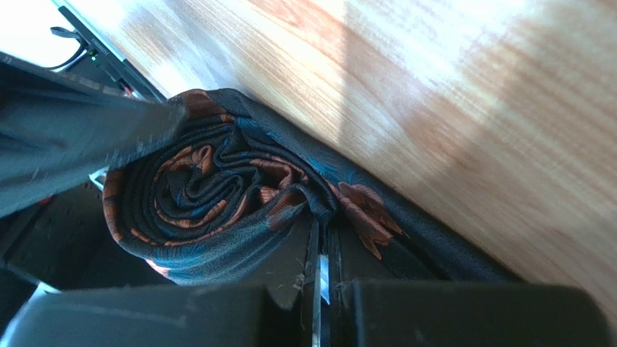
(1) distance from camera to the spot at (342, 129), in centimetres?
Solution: 9.6 centimetres
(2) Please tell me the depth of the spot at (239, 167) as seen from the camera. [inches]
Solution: 5.5 inches
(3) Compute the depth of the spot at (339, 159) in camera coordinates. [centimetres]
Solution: 11.1 centimetres
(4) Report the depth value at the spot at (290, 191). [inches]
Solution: 5.0 inches
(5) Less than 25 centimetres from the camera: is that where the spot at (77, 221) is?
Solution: yep
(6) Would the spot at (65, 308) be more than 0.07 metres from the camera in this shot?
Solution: nope
